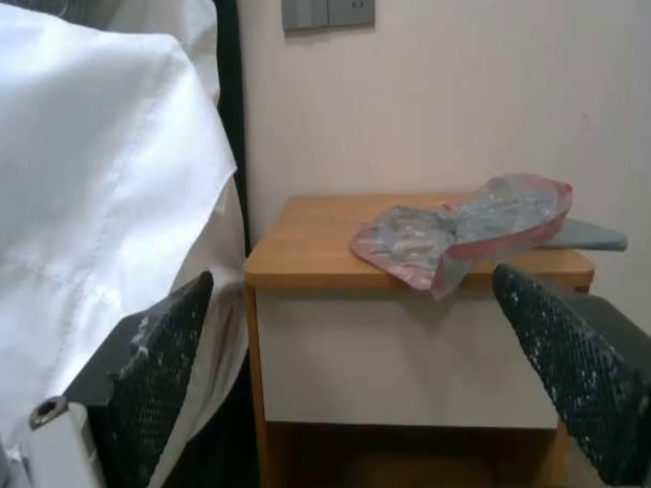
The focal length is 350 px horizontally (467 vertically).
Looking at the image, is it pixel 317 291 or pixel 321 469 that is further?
pixel 321 469

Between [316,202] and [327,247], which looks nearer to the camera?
[327,247]

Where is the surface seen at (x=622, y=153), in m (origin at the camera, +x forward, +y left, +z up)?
(0.664, -0.570, 0.130)

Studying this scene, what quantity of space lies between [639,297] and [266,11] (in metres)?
0.87

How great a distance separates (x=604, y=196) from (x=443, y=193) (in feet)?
1.04

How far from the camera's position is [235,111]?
2.194 ft

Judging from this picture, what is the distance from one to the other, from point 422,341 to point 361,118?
0.38 m

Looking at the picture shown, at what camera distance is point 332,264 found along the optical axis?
1.369 feet

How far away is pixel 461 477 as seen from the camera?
2.132ft

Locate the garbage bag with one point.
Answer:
(468, 227)

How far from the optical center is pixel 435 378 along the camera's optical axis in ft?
1.41

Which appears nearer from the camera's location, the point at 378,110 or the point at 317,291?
the point at 317,291

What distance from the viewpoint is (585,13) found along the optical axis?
2.029 ft

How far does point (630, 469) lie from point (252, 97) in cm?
69.8

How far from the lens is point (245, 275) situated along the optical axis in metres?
0.41

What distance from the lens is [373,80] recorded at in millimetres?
666

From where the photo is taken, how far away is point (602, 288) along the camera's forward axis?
72.8cm

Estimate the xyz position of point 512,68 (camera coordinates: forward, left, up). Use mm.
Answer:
(645, -347, 244)
